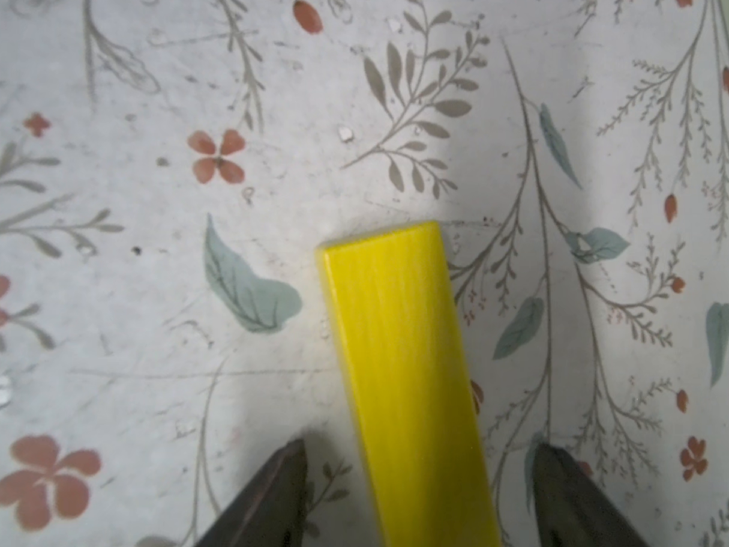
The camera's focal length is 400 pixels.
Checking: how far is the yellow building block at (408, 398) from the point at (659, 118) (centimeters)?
Roughly 13.3 centimeters
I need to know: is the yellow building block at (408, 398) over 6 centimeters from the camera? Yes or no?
Yes
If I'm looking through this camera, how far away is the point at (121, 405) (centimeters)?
Roughly 9.5 centimeters
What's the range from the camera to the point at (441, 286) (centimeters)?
Roughly 9.7 centimeters
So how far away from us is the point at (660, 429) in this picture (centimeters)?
Roughly 14.0 centimeters
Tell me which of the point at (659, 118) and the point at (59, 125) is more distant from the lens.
The point at (659, 118)
